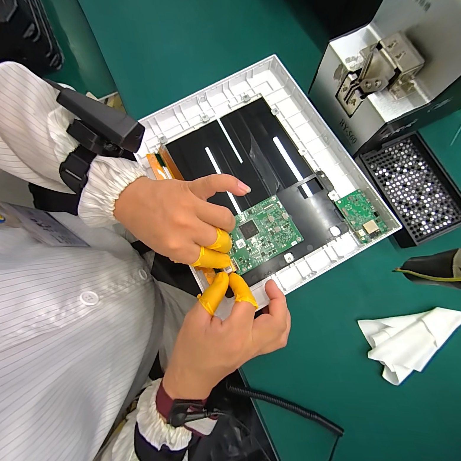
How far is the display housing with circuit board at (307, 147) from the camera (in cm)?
28.0
